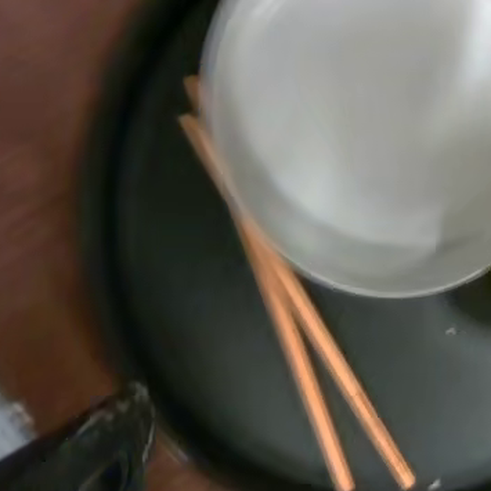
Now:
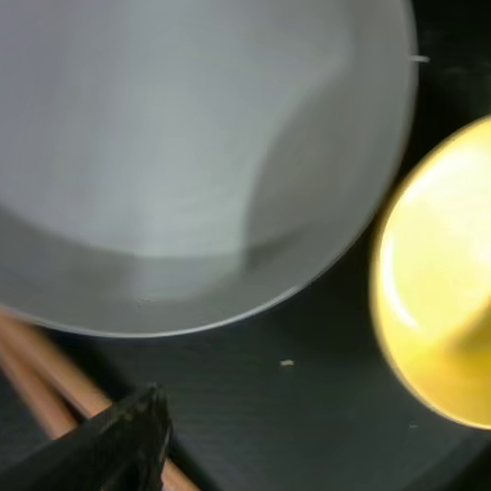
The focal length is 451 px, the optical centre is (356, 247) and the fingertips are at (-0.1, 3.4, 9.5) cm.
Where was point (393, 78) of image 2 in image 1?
out of view
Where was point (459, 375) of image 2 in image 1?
out of view
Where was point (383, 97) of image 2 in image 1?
out of view
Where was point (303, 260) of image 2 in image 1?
[480, 255]
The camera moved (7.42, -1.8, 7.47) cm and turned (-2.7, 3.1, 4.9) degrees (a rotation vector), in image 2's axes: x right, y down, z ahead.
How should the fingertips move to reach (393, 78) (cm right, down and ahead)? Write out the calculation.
Match in image 1: out of view, so can't triangulate
Depth ≈ 17.1 cm
Right of the camera = (x − centre x) × depth ÷ focal length = (393 − 356) × 17.1 ÷ 451 = 1.4 cm
Down from the camera = (y − centre y) × depth ÷ focal length = (78 − 247) × 17.1 ÷ 451 = -6.4 cm
From the fingertips = (right, down, depth) − fingertips = (1.4, -6.4, 17.1) − (-0.1, 3.4, 9.5) = (1.5, -9.8, 7.6) cm
Between the fingers? no
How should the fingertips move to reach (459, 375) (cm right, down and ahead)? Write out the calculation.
Match in image 1: out of view, so can't triangulate
Depth ≈ 18.9 cm
Right of the camera = (x − centre x) × depth ÷ focal length = (459 − 356) × 18.9 ÷ 451 = 4.3 cm
Down from the camera = (y − centre y) × depth ÷ focal length = (375 − 247) × 18.9 ÷ 451 = 5.4 cm
From the fingertips = (right, down, depth) − fingertips = (4.3, 5.4, 18.9) − (-0.1, 3.4, 9.5) = (4.4, 2.0, 9.4) cm
Between the fingers? no
